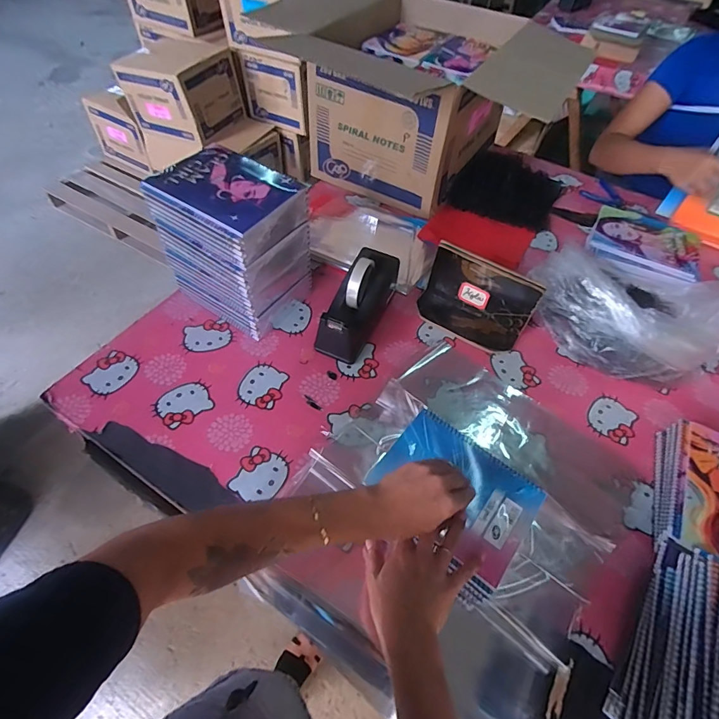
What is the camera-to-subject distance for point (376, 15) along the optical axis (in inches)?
42.75

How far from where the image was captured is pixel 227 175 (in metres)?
0.65

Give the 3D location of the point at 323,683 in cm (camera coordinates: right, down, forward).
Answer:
(-10.3, 92.0, 118.4)

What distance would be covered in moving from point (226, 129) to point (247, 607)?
221.2 centimetres

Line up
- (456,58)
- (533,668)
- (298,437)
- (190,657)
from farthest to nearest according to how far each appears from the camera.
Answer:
(190,657), (456,58), (298,437), (533,668)

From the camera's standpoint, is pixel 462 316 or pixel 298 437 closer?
pixel 298 437

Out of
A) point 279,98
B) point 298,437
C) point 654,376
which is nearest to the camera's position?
point 298,437

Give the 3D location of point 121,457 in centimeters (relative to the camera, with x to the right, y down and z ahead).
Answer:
(-35.1, 14.4, 61.6)

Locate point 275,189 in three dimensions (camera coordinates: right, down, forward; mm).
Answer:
(-128, -260, 638)

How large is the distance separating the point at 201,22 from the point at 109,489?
2.39m

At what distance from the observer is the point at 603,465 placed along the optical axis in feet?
2.13

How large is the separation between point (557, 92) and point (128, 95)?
2.14m

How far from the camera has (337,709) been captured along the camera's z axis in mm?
1149

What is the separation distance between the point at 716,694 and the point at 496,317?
56.8cm

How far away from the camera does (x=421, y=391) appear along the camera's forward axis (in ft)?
2.31

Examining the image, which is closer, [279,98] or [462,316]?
[462,316]

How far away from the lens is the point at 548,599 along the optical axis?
538 mm

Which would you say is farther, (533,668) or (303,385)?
(303,385)

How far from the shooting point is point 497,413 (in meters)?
0.69

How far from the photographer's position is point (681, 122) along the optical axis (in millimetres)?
1050

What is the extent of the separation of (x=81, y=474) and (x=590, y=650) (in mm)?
1621

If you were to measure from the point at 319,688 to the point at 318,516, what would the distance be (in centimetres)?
106.3

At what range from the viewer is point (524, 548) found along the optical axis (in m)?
0.58
